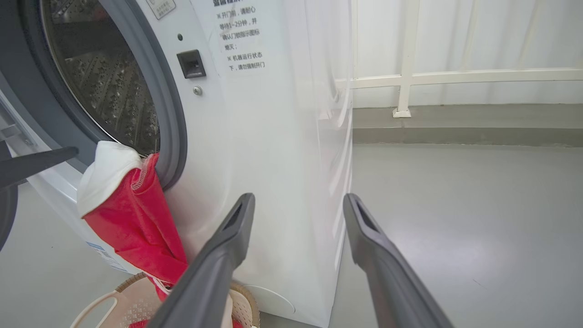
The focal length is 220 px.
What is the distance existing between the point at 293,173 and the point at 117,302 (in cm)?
42.3

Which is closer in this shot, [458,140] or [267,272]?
[267,272]

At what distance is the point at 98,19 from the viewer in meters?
0.459

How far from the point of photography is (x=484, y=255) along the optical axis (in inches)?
19.31

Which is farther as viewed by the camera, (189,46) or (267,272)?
(267,272)

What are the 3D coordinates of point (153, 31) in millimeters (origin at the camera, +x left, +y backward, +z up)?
(120, -186, 130)

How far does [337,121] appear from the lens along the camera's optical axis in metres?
0.354

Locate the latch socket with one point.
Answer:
(191,63)

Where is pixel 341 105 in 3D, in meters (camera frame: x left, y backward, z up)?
(-0.088, -0.397, 0.137)

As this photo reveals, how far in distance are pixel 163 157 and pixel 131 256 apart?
15.7 centimetres

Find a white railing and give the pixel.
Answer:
[410,77]

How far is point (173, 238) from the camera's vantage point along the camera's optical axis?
0.311 m

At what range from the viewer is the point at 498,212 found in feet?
1.910

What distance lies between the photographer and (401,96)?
952mm

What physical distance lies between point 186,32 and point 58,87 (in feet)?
1.161

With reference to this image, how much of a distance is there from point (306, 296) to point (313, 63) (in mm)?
314

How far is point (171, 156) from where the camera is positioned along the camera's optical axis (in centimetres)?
26.4

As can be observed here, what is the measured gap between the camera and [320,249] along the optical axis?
28.4cm
